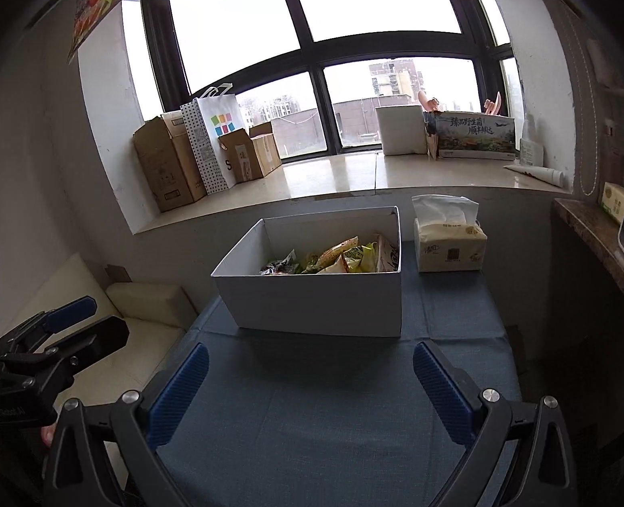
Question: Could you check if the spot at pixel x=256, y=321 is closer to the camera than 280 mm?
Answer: nope

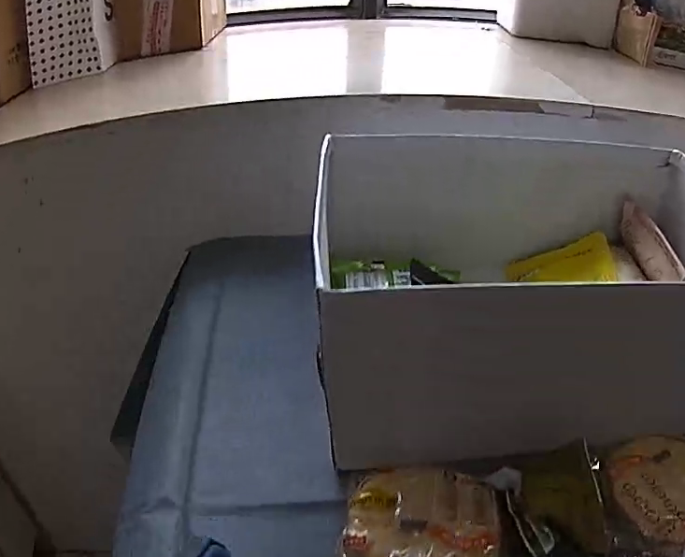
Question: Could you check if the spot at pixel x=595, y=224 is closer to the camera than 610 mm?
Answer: yep

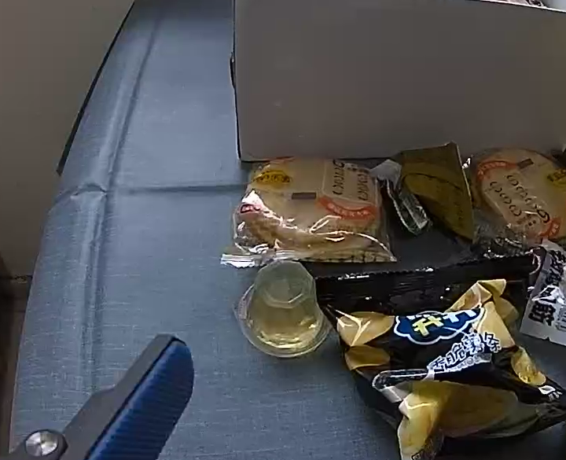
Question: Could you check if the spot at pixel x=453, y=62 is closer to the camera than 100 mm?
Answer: nope

